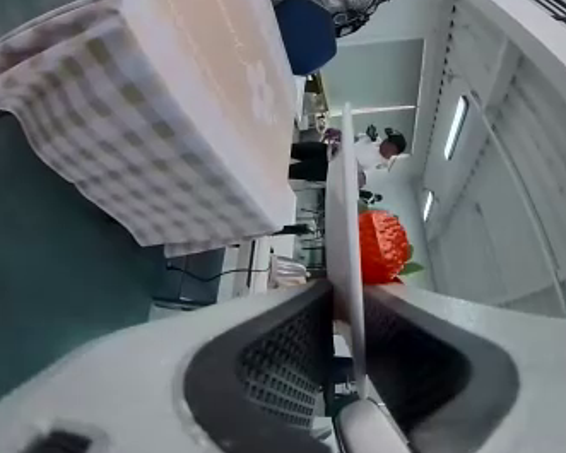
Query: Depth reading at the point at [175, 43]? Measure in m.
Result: 0.31 metres
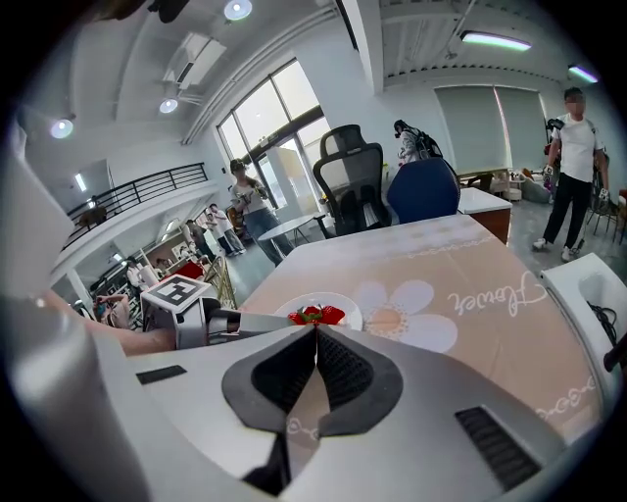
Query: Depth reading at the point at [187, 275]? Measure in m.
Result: 1.34 metres
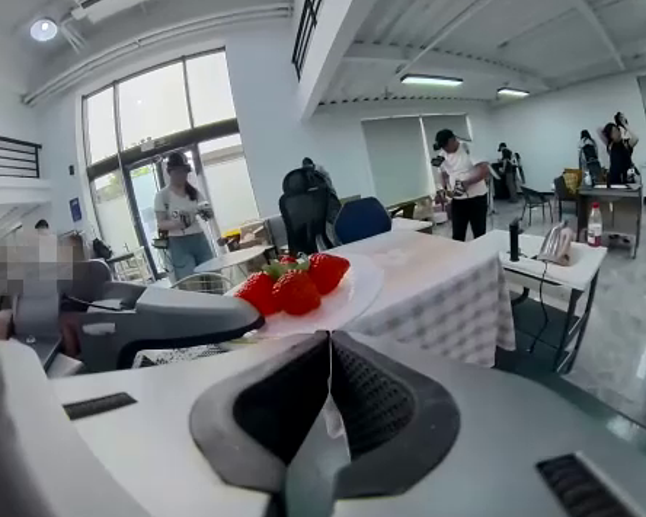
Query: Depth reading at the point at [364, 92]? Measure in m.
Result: 3.35 metres
